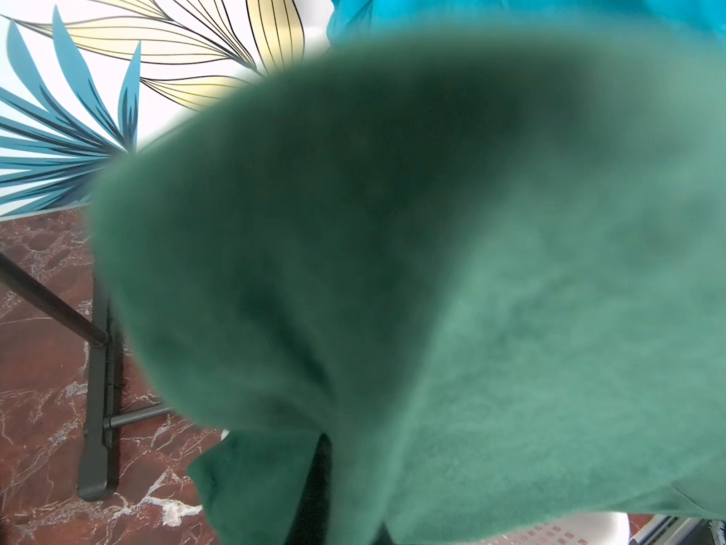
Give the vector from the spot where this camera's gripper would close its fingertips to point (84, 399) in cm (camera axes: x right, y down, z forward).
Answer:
(-32.6, 9.3, 24.2)

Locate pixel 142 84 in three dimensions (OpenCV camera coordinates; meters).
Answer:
(-0.318, -0.253, 0.410)

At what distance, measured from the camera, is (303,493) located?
6.9 cm

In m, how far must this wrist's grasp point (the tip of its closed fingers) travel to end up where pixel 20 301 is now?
0.536

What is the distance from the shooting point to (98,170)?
18.17 inches

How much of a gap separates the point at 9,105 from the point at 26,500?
44.3 centimetres

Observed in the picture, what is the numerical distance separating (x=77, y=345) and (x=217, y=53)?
0.426 metres

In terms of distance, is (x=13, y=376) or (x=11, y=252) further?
(x=11, y=252)

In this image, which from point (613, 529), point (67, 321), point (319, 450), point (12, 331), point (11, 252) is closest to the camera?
point (319, 450)

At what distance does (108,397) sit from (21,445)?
0.096 meters

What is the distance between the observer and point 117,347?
0.362m

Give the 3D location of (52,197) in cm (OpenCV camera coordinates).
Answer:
(-51.2, -11.6, 45.7)

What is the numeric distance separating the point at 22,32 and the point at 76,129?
115 millimetres

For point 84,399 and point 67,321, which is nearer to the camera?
point 67,321

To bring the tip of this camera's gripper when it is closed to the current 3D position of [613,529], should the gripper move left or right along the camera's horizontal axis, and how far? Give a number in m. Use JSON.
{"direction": "right", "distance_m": 0.238}

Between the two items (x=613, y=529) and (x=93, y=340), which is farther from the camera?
(x=93, y=340)

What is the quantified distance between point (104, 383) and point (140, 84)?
1.257ft

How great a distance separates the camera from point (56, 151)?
415 millimetres

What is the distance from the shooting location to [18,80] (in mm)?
342

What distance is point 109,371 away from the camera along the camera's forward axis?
33.9 centimetres

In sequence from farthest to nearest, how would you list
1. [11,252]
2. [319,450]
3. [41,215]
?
[41,215] → [11,252] → [319,450]

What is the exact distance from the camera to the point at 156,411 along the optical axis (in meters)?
0.336

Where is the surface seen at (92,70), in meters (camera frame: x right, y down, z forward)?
(-0.359, -0.251, 0.371)

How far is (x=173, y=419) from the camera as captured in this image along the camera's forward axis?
1.150 ft

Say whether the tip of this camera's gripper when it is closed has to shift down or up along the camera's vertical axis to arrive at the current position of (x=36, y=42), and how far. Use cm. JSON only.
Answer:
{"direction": "up", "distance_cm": 30.7}

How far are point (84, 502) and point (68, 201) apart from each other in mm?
436

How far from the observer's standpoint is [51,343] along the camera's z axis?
35.8 cm
